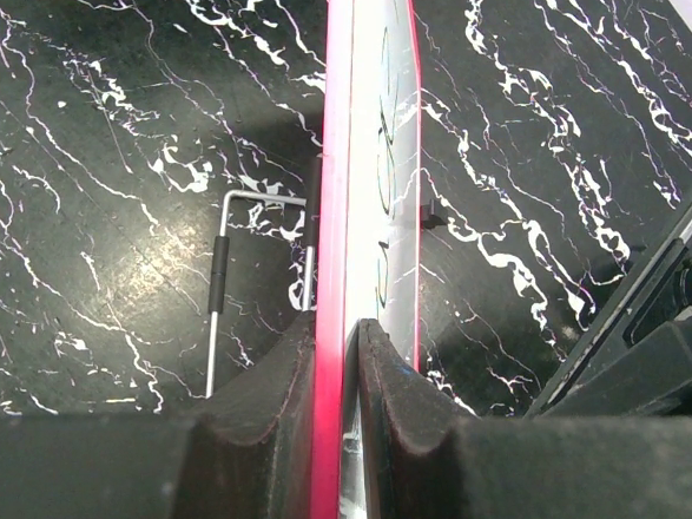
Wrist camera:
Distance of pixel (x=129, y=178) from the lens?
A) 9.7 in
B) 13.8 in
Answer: B
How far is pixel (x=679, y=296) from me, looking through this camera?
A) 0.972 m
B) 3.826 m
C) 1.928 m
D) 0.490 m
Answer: D
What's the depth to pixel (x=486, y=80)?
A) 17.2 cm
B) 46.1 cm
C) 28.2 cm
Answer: B
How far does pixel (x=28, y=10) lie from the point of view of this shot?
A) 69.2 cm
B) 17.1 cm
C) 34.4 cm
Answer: C
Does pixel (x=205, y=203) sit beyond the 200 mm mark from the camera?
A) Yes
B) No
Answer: A
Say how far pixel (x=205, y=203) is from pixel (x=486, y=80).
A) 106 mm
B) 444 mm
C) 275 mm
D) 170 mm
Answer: C
